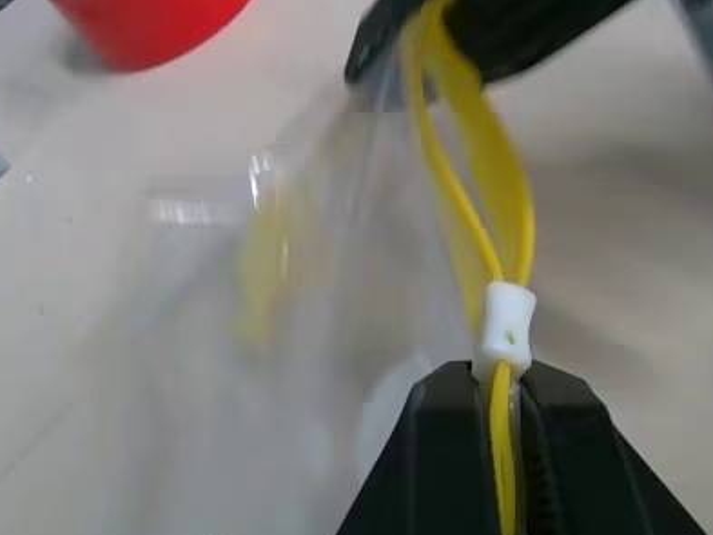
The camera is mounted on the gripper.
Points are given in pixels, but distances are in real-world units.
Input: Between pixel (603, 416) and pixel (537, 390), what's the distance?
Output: 0.008m.
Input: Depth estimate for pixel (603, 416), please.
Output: 0.072m.
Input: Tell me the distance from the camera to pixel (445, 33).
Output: 0.166m.
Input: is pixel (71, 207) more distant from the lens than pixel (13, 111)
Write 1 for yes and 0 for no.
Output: 0
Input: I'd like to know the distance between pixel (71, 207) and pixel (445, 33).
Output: 0.233m.
